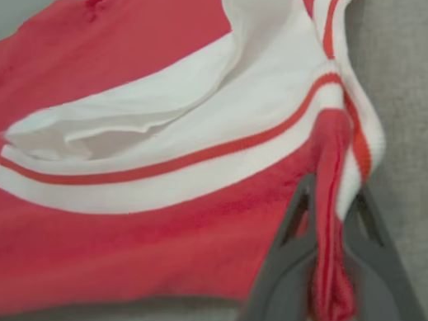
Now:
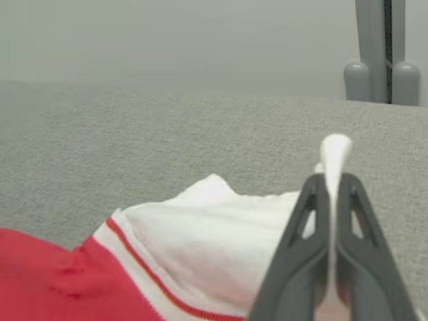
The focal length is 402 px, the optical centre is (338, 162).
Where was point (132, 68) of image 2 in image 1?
hidden
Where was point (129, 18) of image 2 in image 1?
out of view
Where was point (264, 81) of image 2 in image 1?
out of view
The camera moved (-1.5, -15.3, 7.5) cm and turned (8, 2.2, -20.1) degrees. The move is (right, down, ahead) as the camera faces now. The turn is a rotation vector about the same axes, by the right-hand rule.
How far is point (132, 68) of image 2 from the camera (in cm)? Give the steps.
Match in image 1: hidden, so can't triangulate
Depth ≈ 72.8 cm
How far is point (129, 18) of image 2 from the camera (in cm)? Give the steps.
Match in image 1: out of view, so can't triangulate
Depth ≈ 65.1 cm
